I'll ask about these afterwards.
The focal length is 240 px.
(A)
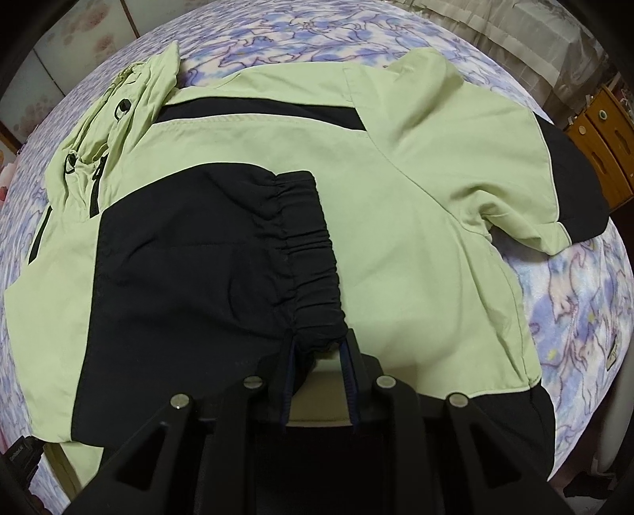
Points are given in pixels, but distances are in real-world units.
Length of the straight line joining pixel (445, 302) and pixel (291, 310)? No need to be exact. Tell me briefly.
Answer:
Pixel (445, 302) and pixel (291, 310) are 0.09m apart.
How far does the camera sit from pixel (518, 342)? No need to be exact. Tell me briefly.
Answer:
The depth at pixel (518, 342) is 0.12m.
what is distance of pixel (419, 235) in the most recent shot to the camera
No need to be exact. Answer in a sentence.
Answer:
Pixel (419, 235) in the most recent shot lies at roughly 0.13m from the camera.
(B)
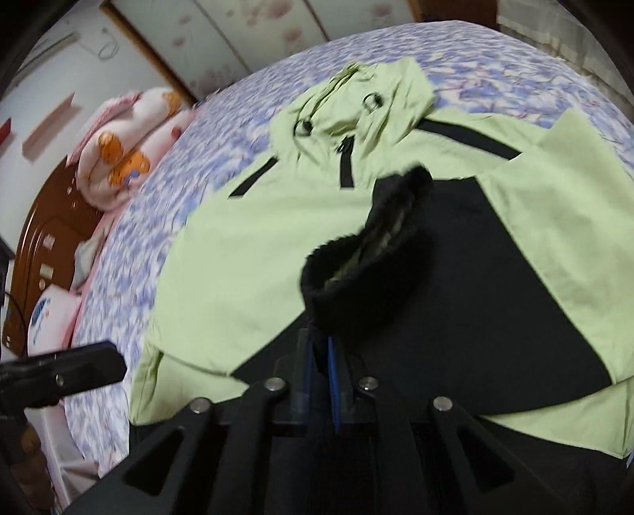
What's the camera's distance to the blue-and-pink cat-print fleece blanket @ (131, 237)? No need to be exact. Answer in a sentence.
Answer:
From the lens, the blue-and-pink cat-print fleece blanket @ (131, 237) is about 0.49m away.
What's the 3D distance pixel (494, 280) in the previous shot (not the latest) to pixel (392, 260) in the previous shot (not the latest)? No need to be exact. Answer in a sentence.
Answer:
The Euclidean distance from pixel (494, 280) in the previous shot (not the latest) to pixel (392, 260) in the previous shot (not the latest) measures 0.07m.
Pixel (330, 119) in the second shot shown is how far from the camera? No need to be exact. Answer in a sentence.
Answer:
The range from the camera to pixel (330, 119) in the second shot shown is 0.29m.
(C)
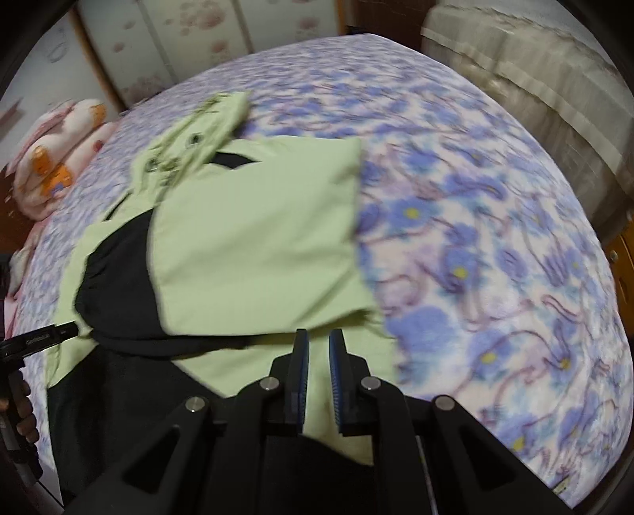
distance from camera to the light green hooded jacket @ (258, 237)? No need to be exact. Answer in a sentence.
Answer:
Looking through the camera, the light green hooded jacket @ (258, 237) is about 0.23m away.
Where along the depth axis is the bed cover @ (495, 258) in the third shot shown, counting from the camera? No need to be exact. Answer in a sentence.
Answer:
The camera sees the bed cover @ (495, 258) in the third shot shown at a depth of 0.19m.
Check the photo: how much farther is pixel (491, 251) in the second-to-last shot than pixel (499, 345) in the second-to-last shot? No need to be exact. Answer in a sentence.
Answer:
Pixel (491, 251) in the second-to-last shot is more remote from the camera than pixel (499, 345) in the second-to-last shot by 0.03m.
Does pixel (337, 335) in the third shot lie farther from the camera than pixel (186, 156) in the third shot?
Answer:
No.
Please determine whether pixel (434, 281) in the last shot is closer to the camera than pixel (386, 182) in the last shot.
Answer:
Yes.
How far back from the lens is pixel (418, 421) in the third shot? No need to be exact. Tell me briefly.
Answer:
The depth of pixel (418, 421) in the third shot is 0.06m.
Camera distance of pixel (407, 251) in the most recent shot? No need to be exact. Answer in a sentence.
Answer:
The depth of pixel (407, 251) in the most recent shot is 0.20m.
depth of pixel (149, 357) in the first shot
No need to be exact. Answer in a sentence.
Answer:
Along the camera's viewing axis, pixel (149, 357) in the first shot is 0.12m out.
